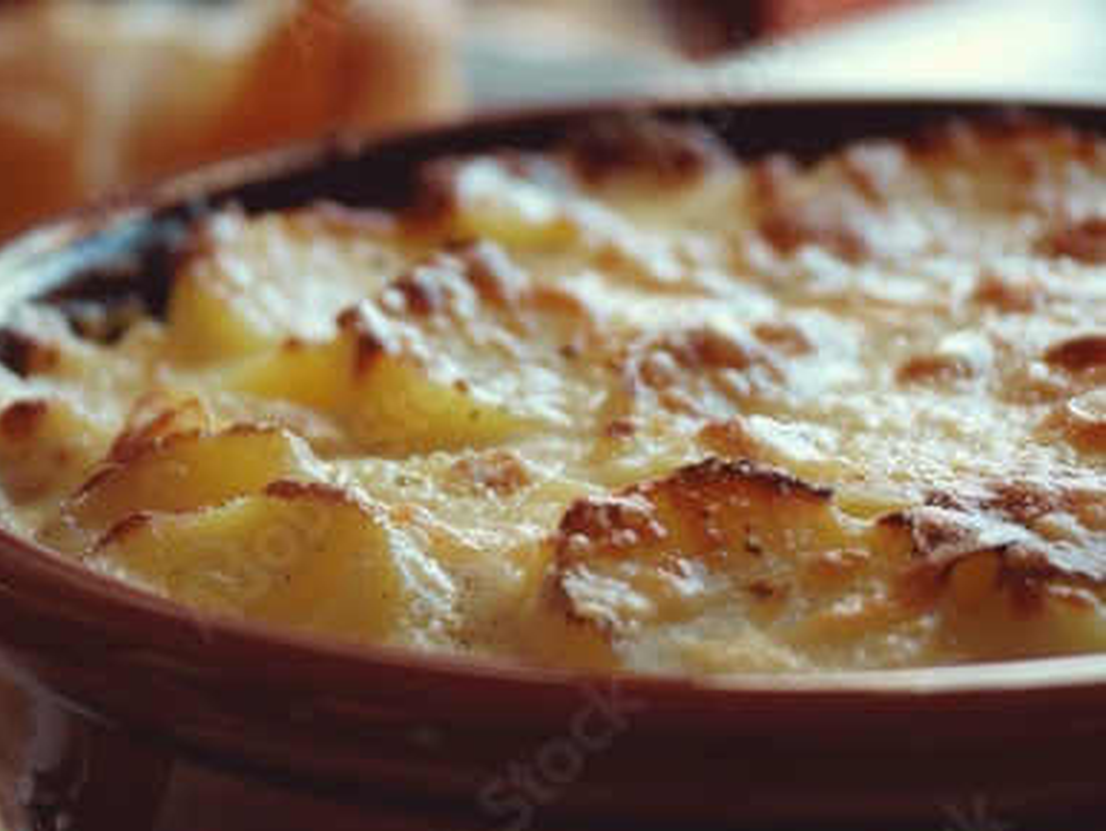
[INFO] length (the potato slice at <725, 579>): 5.0 cm
